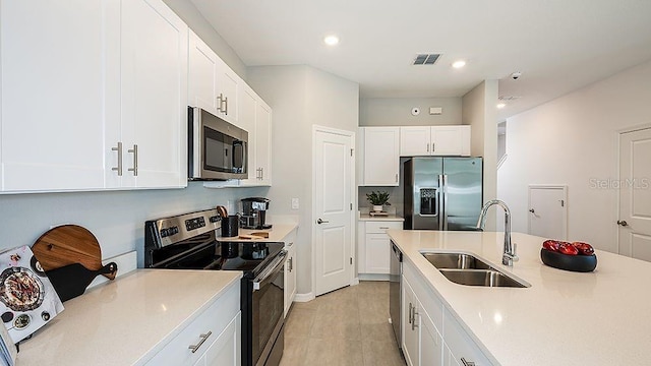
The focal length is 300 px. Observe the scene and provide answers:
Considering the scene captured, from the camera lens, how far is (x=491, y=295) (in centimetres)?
121

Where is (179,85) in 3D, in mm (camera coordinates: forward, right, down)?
(1479, -730, -486)

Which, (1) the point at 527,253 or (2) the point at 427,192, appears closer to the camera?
(1) the point at 527,253

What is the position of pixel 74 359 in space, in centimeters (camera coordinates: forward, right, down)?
(76, -65, 46)

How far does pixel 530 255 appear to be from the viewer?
1.85 metres

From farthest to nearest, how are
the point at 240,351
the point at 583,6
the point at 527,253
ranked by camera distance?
1. the point at 583,6
2. the point at 527,253
3. the point at 240,351

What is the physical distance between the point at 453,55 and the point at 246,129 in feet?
7.62

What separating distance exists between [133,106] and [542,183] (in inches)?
240

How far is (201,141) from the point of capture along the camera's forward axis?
159cm

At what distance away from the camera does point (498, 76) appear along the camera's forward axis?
378 centimetres

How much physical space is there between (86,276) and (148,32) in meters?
1.05

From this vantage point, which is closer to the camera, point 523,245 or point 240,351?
point 240,351

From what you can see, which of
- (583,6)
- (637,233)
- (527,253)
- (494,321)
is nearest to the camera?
(494,321)

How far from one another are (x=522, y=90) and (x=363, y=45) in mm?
2933

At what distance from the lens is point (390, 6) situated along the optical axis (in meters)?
2.28

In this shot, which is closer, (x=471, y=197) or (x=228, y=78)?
(x=228, y=78)

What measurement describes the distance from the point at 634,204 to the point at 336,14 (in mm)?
4011

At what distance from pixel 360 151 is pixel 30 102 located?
12.6 ft

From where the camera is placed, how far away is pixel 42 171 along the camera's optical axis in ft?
2.60

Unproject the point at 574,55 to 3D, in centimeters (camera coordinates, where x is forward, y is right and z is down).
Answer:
(314, 264, -136)

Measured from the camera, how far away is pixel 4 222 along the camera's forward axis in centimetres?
100

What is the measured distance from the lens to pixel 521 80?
13.0 ft

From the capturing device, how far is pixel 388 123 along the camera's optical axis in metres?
4.77
